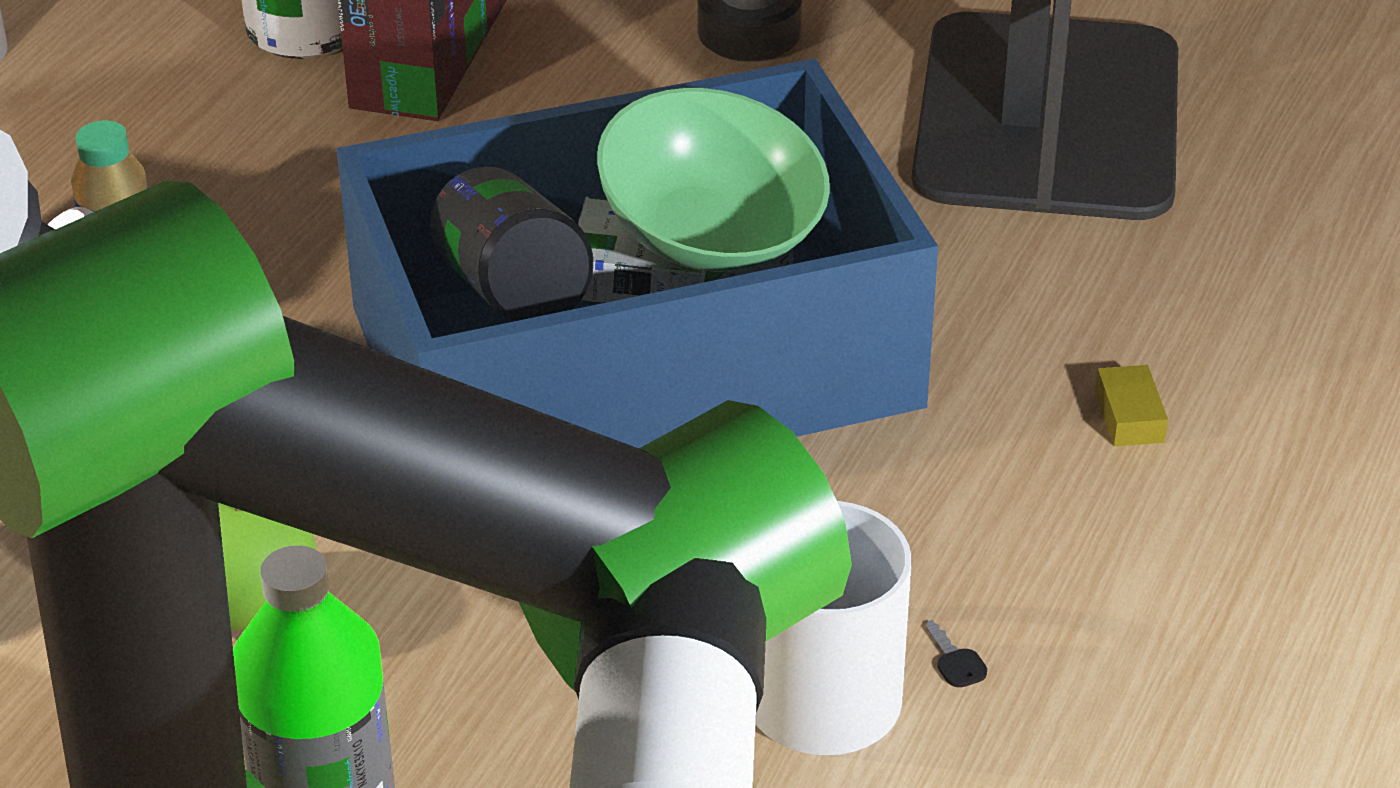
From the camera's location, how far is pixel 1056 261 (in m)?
1.737

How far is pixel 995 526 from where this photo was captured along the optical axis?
1.551 meters

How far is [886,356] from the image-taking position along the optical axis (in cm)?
159.2

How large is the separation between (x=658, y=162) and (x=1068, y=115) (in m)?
0.349

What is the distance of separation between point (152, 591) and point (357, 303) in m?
0.680

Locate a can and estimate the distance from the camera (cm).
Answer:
(511, 244), 151.8 cm

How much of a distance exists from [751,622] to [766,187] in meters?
0.616

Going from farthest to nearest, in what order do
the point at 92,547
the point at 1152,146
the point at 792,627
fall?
1. the point at 1152,146
2. the point at 792,627
3. the point at 92,547

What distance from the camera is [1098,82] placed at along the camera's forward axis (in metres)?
1.871

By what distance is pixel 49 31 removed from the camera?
1.939m

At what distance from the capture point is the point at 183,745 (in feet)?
3.533

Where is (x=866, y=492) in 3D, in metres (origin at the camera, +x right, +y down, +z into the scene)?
(0.095, 0.056, 1.573)

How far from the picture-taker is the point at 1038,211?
177.4 cm

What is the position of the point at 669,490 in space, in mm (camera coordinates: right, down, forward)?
(-12, 37, 1062)

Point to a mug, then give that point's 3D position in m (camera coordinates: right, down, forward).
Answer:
(844, 651), at (0.072, 0.128, 1.372)

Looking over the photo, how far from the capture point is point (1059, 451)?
1.600 m

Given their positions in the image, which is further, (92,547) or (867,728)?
(867,728)

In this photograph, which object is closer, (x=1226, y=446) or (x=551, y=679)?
(x=551, y=679)

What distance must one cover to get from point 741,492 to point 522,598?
9.4 cm
